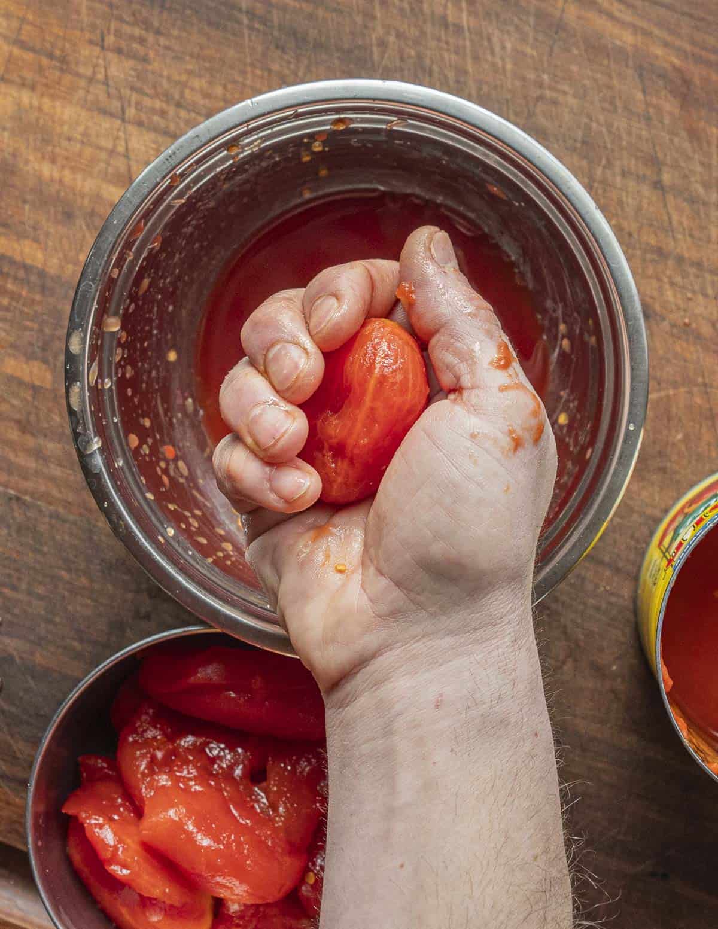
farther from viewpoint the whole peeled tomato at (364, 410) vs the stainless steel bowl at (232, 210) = The stainless steel bowl.
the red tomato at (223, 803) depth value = 0.46 m.
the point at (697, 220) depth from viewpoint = 0.49 m.
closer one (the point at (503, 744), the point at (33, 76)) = The point at (503, 744).
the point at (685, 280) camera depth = 0.49 m.
